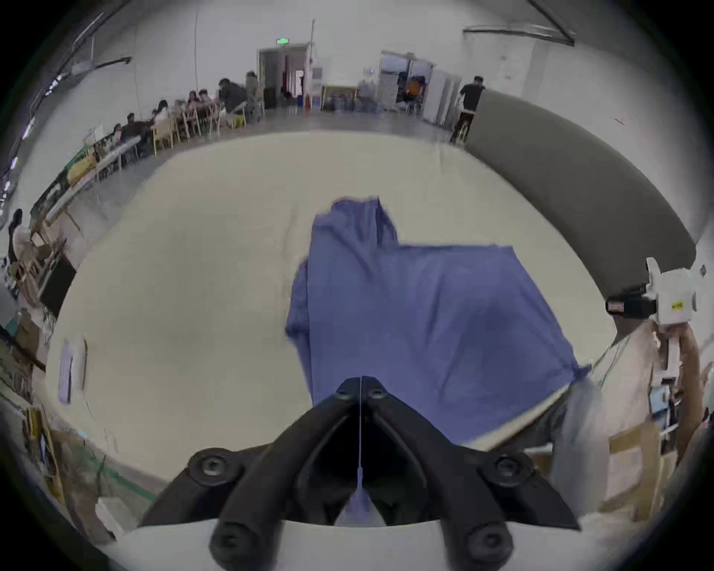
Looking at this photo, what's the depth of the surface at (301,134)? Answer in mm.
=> 969
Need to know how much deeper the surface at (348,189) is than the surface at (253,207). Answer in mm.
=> 85
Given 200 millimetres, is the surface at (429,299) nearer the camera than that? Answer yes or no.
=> no
